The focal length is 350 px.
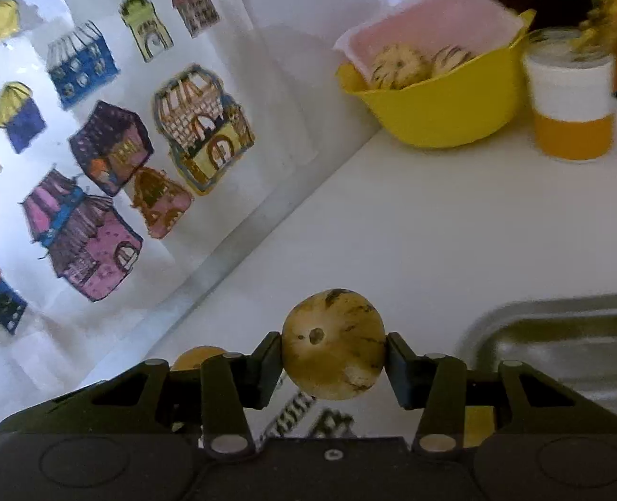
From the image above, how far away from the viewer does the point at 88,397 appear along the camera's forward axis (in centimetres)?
6.5

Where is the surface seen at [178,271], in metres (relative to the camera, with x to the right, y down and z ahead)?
(-0.115, 0.018, 0.299)

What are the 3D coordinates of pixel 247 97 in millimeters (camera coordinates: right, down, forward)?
(-59, -142, 308)

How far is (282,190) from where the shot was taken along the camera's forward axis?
36.3 cm

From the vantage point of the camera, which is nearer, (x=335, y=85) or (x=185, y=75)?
(x=185, y=75)

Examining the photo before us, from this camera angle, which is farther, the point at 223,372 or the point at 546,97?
the point at 546,97

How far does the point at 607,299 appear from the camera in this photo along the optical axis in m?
0.14

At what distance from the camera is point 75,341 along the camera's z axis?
255mm

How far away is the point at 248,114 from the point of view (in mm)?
313

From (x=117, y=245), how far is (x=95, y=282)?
0.04 meters

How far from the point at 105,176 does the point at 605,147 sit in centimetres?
41.2

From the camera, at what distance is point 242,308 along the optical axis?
30.2 cm

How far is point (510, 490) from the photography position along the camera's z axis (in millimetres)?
38

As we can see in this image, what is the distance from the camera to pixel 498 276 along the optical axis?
208 millimetres

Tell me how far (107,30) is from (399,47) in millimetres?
243

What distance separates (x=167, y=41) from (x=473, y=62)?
0.25 m

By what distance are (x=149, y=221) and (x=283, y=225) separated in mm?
141

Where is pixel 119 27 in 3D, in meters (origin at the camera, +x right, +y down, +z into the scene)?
(-0.157, -0.181, 0.217)

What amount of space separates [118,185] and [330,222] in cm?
19.2

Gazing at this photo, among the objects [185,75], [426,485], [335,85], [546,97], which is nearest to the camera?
[426,485]

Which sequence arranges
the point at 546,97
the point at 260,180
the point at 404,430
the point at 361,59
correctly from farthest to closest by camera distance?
the point at 260,180
the point at 361,59
the point at 546,97
the point at 404,430

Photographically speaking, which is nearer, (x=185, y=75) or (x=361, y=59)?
(x=185, y=75)

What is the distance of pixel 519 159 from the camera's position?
27.2 cm
